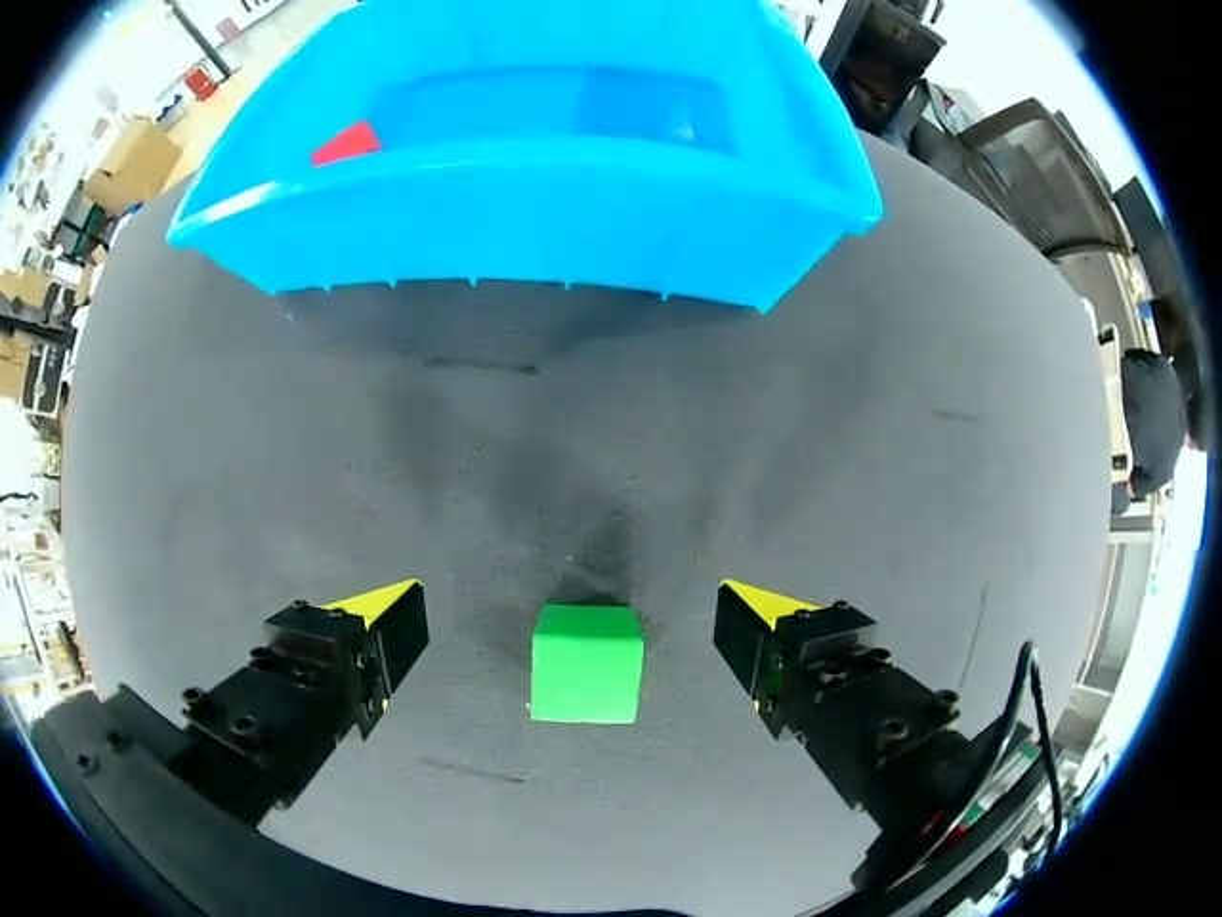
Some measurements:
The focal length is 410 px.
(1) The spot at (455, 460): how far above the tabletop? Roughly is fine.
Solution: Measured up from the tabletop, the spot at (455, 460) is at 0.00 metres.
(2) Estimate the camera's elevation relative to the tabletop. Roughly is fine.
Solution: The camera is 0.13 metres above the tabletop.
